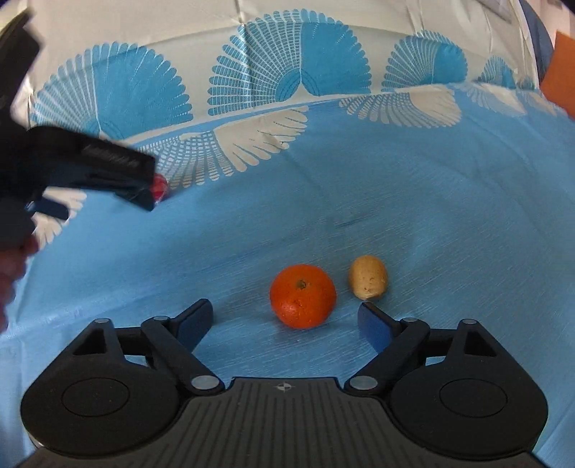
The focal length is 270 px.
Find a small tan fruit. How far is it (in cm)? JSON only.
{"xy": [368, 277], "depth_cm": 15.0}
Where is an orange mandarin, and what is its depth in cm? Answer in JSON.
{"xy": [303, 296], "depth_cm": 13.8}
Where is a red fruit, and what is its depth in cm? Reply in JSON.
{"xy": [160, 188], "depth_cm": 23.1}
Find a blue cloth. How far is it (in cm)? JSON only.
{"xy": [431, 216], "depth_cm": 19.3}
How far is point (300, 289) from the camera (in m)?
0.140
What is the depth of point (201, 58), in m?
0.291
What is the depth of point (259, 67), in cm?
32.6
